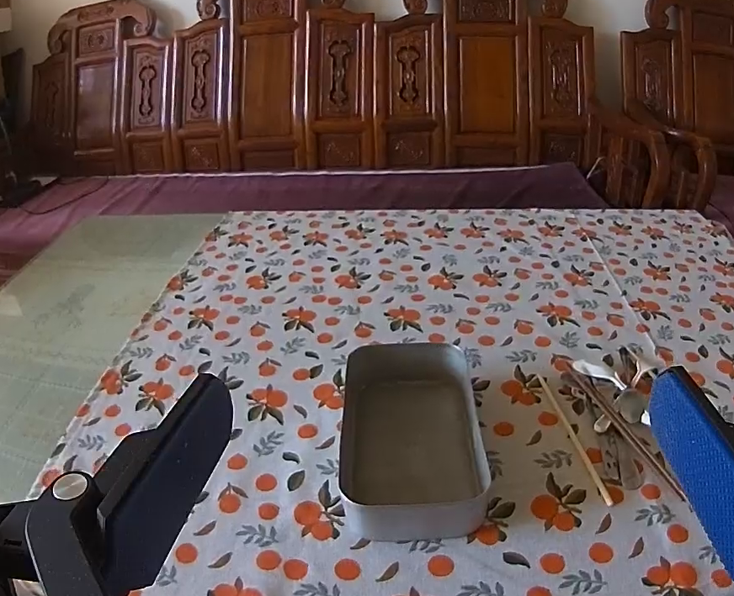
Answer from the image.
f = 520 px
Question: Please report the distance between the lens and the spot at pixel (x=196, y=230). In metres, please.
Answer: Around 0.964 metres.

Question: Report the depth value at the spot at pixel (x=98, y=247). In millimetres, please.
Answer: Estimated at 925 millimetres.

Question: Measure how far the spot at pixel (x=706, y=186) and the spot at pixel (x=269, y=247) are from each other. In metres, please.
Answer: Around 0.944 metres, point to point.

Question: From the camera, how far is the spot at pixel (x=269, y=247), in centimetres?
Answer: 88.5 centimetres or so.

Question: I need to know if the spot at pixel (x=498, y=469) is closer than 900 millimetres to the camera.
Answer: Yes.

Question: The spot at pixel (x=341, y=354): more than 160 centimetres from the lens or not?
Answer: No.

